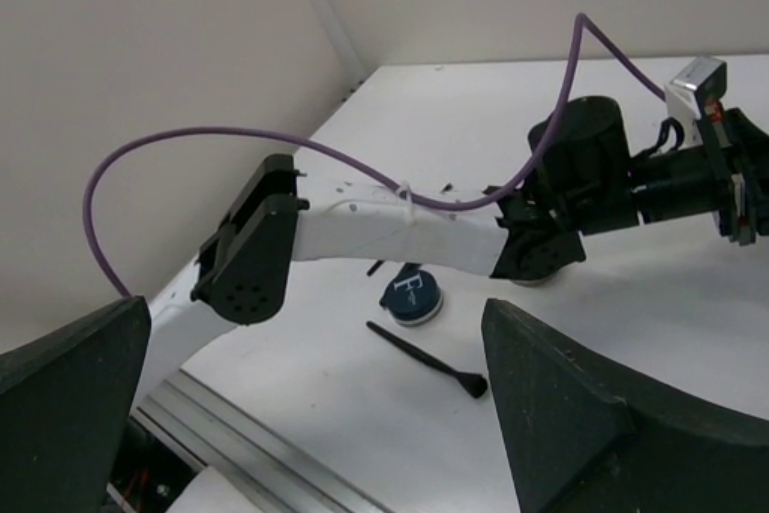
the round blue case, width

6.5 cm

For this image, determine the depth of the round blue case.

65.5 cm

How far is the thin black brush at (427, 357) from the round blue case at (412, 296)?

7.5 cm

